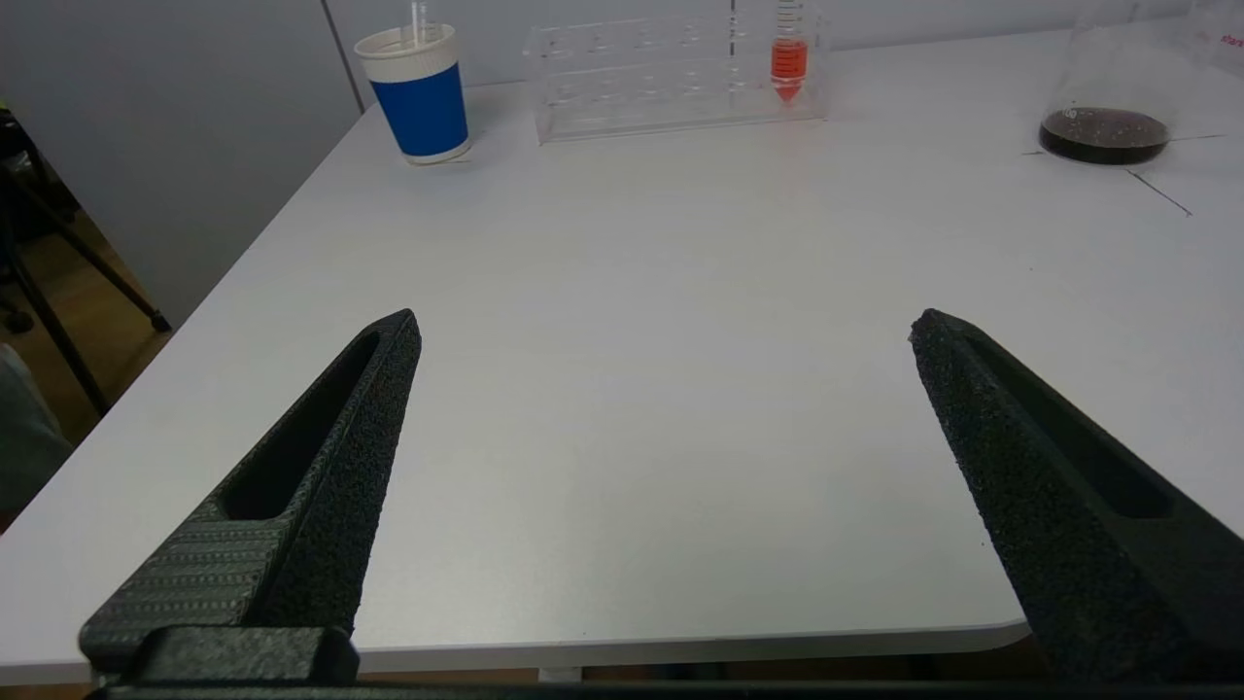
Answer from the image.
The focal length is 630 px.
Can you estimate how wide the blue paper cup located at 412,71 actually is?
2.6 in
